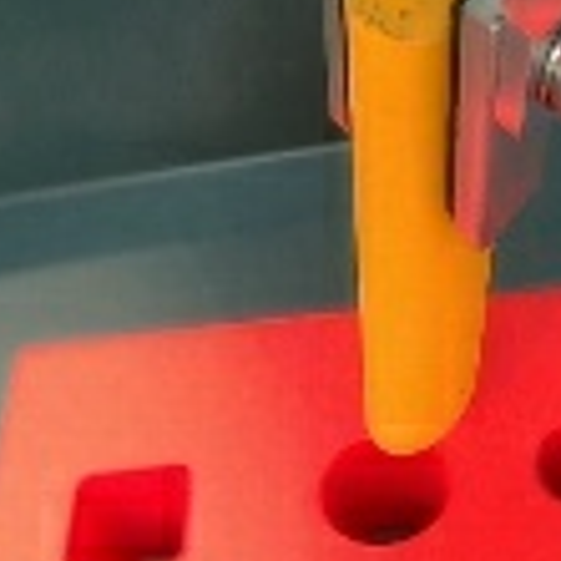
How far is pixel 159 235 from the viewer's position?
14.00 inches

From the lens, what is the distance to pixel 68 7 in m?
0.341

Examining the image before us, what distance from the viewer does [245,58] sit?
345 millimetres

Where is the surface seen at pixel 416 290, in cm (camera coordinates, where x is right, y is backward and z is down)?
(2.8, -15.9, 0.2)

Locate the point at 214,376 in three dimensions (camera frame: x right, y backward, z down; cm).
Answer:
(-2.0, -25.5, 2.3)

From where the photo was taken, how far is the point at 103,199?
0.372 meters

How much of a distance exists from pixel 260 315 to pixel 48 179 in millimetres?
120

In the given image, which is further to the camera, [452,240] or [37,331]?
[37,331]

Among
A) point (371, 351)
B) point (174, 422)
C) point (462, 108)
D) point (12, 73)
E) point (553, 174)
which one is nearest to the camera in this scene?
point (462, 108)

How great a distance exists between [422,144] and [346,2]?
0.022 m

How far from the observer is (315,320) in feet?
0.846

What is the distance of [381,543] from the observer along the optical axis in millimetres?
255

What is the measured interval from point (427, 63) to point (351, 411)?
12.8 centimetres

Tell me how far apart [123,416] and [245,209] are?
11.8cm

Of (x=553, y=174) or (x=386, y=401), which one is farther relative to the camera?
(x=553, y=174)

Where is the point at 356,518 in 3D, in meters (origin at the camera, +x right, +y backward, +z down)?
(0.024, -0.247, 0.056)

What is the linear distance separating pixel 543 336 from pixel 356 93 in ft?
0.423

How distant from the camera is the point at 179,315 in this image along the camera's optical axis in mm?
332

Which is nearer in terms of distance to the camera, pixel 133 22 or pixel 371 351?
pixel 371 351

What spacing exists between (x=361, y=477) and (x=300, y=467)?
20 millimetres

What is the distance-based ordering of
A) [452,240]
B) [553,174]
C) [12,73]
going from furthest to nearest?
[12,73] → [553,174] → [452,240]

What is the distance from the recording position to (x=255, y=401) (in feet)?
0.812

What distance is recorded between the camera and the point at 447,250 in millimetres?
152
